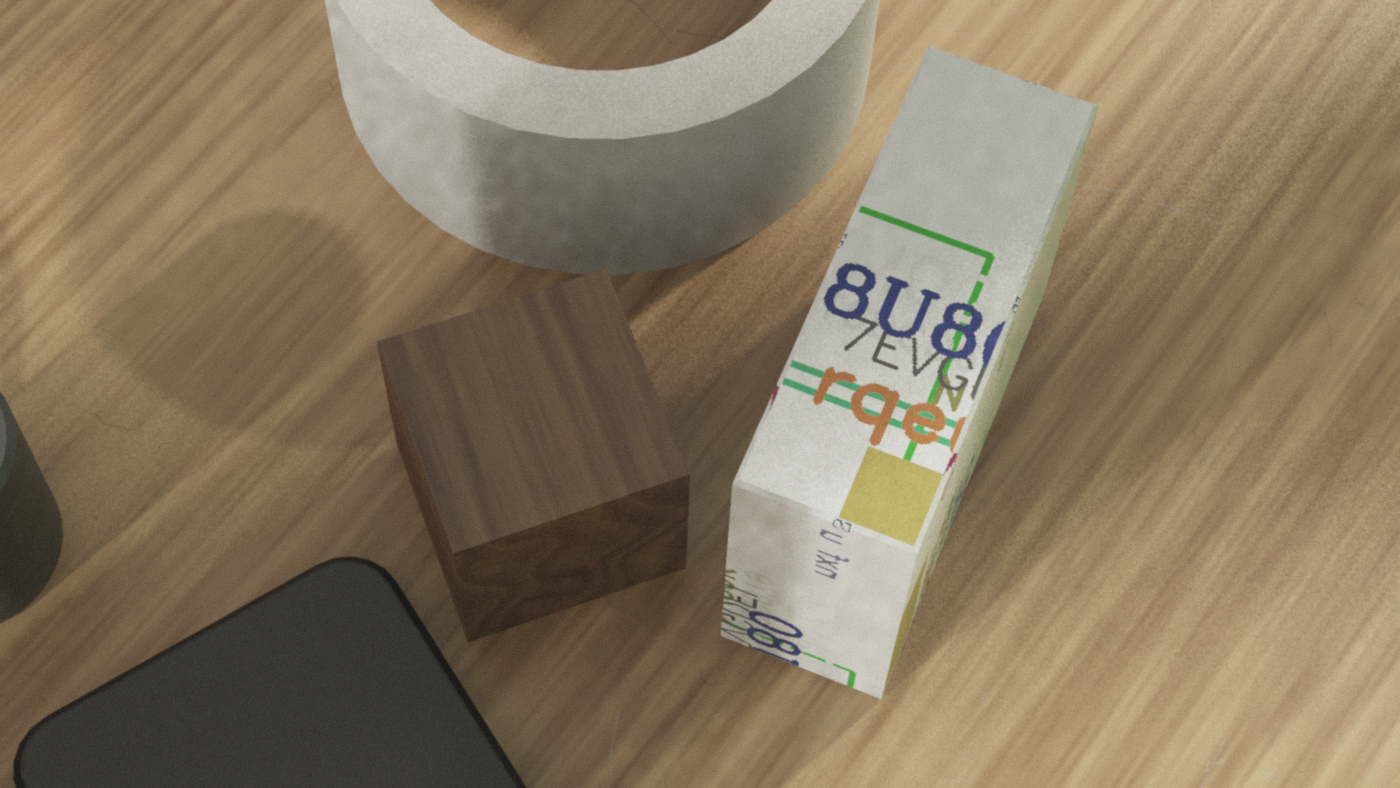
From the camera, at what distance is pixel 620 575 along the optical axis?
455 mm

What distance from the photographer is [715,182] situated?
1.533ft

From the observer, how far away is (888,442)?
402mm

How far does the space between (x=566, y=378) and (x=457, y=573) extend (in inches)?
1.45

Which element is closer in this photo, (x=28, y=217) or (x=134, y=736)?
(x=134, y=736)

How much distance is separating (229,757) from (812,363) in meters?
0.120

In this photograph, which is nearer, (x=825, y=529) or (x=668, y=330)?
(x=825, y=529)

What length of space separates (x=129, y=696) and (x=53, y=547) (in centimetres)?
3.2

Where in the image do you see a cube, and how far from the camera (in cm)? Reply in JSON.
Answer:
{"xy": [538, 453], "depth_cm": 42.8}

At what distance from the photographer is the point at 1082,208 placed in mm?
497

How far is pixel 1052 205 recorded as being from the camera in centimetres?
42.1

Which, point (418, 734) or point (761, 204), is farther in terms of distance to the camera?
point (761, 204)

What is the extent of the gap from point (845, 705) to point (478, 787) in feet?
0.213

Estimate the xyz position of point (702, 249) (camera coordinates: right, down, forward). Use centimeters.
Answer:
(0.0, -2.7, 48.8)

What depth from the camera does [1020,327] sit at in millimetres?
448

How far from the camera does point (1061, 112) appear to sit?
42.9 cm

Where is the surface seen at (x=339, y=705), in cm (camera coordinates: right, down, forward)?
(-6.1, 5.2, 44.3)

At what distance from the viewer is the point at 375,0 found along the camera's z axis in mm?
457
